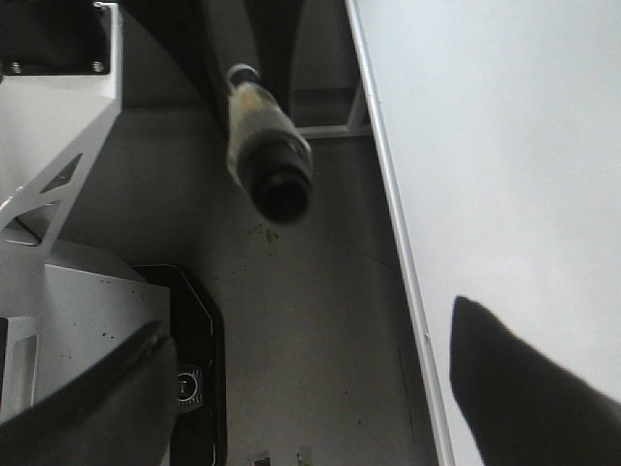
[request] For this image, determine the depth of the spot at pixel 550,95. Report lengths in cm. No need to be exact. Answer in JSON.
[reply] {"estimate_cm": 39}
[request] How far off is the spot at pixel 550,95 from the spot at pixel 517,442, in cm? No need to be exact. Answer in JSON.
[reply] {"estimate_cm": 37}
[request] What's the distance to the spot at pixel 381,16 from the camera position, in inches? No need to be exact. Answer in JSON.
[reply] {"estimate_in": 22}
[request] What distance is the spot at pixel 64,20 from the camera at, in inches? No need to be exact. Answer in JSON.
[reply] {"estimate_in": 16}
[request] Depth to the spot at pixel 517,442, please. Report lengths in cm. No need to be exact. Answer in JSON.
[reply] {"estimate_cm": 8}
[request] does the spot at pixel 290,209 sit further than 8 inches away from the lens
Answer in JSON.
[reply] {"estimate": false}
